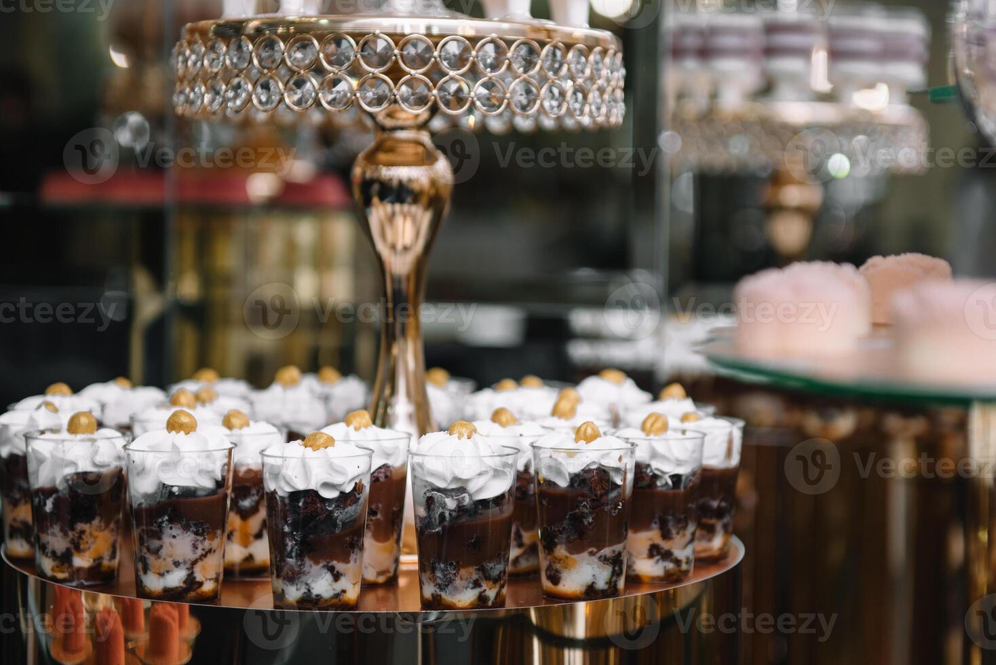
camera depth of the whipped cream swirl at (315, 468): 84.8 cm
the layered dessert at (179, 509) camera range: 86.5 cm
depth at the gold cake stand at (400, 112): 95.7 cm
estimated 3D distance, the whipped cream swirl at (315, 468) to the gold cake stand at (400, 112): 22.7 cm
depth at the gold pedestal stem at (400, 251): 98.0 cm
camera depth of the surface at (395, 337): 99.4 cm
